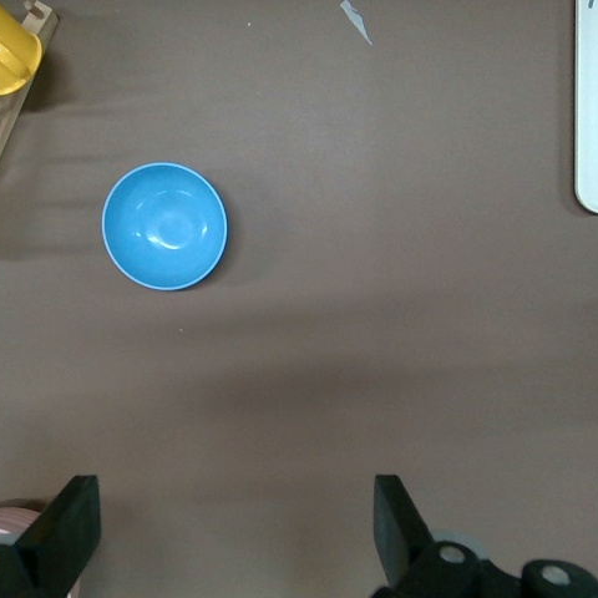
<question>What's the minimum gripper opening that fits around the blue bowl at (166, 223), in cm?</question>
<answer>about 13.4 centimeters</answer>
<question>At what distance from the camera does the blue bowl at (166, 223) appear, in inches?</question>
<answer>about 21.8 inches</answer>
